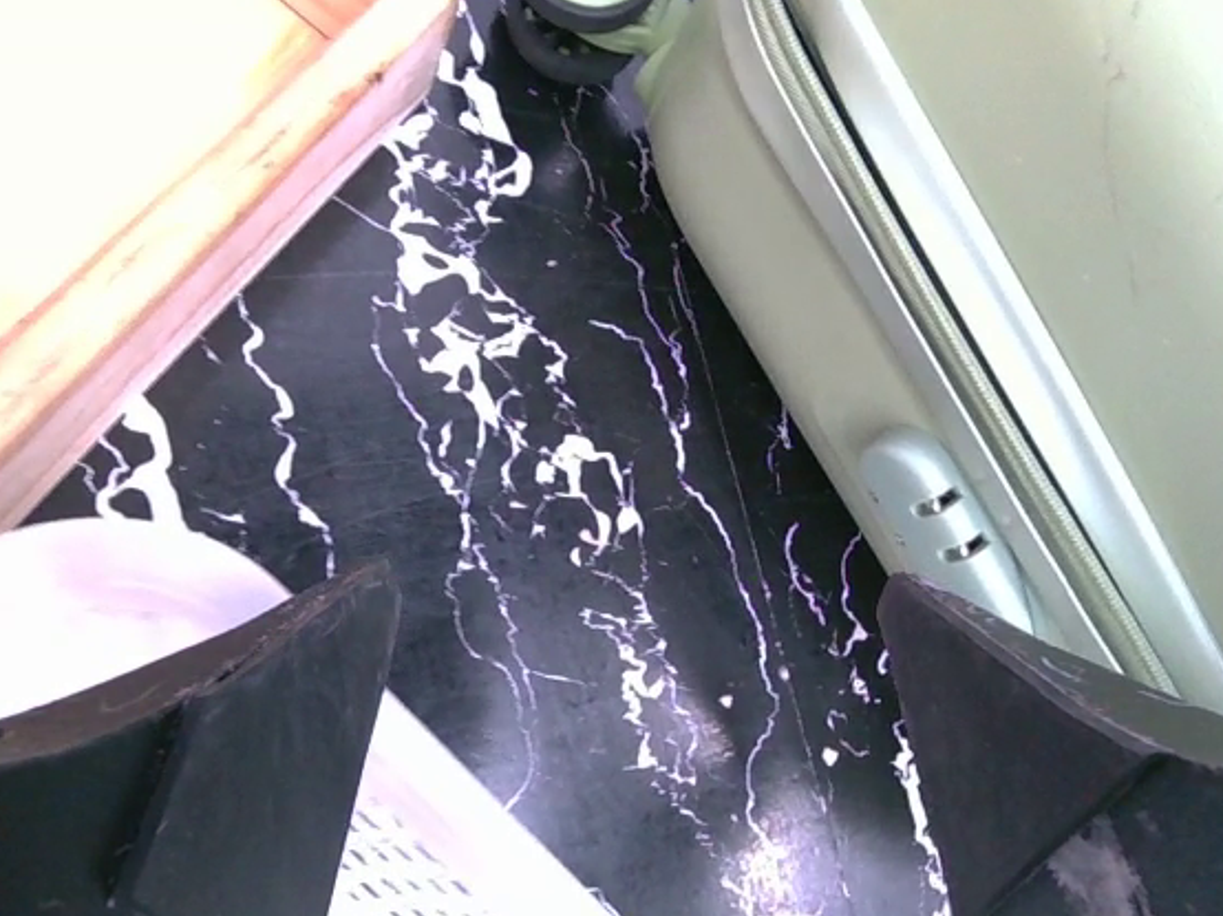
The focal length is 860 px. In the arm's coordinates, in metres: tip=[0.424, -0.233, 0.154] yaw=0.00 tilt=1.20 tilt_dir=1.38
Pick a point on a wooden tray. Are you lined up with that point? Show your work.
Wooden tray: at (162, 100)
Spot straight below the gripper: (450, 653)
Offset right in the image ~ -0.106 m
Offset up in the image ~ 0.161 m
Image right, in the arm's axes = (cos(yaw), sin(yaw)) = (cos(0.00), sin(0.00)) = (1.000, 0.000)
Image up, in the arm's axes = (-sin(yaw), cos(yaw)) = (0.000, 1.000)
Move = offset right * image right + offset up * image up = -0.106 * (1.000, 0.000) + 0.161 * (0.000, 1.000) = (-0.106, 0.161) m
Goal = tip + move = (0.424, -0.233) + (-0.106, 0.161) = (0.318, -0.072) m
Length of the move = sqrt((-0.106)**2 + 0.161**2) = 0.193 m
Lined up (within 0.02 m)? 0.193 >= 0.02, so no
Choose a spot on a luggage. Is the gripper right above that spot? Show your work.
Luggage: at (1007, 195)
Spot straight below the gripper: (450, 653)
Offset right in the image ~ 0.090 m
Offset up in the image ~ 0.102 m
Image right, in the arm's axes = (cos(yaw), sin(yaw)) = (cos(0.00), sin(0.00)) = (1.000, 0.000)
Image up, in the arm's axes = (-sin(yaw), cos(yaw)) = (0.000, 1.000)
Move = offset right * image right + offset up * image up = 0.090 * (1.000, 0.000) + 0.102 * (0.000, 1.000) = (0.090, 0.102) m
Goal = tip + move = (0.424, -0.233) + (0.090, 0.102) = (0.514, -0.131) m
Length of the move = sqrt(0.090**2 + 0.102**2) = 0.136 m
Lined up (within 0.02 m)? 0.136 >= 0.02, so no
